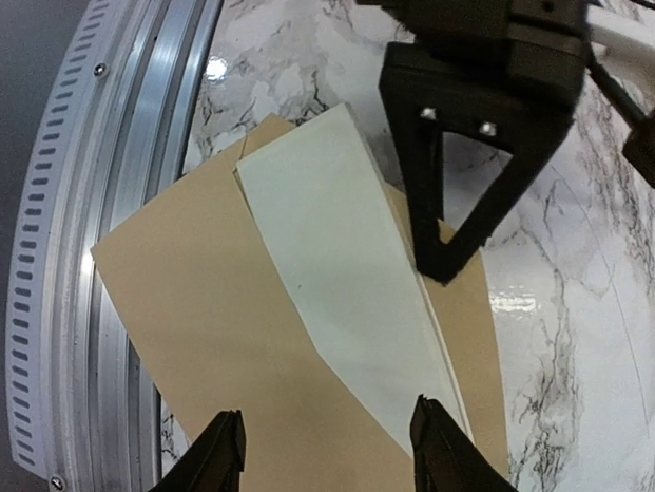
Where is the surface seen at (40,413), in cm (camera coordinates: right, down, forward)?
(-18.1, 10.7, 16.4)

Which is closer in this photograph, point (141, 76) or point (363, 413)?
point (363, 413)

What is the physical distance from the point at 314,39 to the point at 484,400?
0.212 meters

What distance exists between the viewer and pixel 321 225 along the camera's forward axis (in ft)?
0.520

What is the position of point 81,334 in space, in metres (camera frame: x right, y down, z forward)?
(-0.140, 0.051, 0.171)

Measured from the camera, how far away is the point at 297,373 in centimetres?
15.9

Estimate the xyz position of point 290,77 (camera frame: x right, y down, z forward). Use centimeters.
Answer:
(-2.0, -9.3, 18.6)

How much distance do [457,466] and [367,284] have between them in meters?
0.096

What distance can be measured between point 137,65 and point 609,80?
24.9 centimetres

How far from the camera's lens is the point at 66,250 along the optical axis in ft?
0.586

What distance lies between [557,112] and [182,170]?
0.172 metres

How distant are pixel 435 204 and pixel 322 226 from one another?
50 mm

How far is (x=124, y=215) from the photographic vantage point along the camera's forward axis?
180 millimetres

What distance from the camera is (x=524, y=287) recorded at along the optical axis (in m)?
0.165

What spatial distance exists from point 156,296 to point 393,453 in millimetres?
138

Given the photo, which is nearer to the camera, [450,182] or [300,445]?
[300,445]

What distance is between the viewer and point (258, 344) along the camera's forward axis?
16.1 cm

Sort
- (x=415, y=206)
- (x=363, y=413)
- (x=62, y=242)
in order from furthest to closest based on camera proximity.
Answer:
(x=62, y=242), (x=363, y=413), (x=415, y=206)

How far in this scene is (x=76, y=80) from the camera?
0.197m

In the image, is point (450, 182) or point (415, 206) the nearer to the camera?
point (415, 206)

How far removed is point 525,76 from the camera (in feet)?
0.240

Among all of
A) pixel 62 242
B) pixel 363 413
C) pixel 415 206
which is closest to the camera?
pixel 415 206

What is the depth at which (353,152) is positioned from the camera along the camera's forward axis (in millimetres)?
151
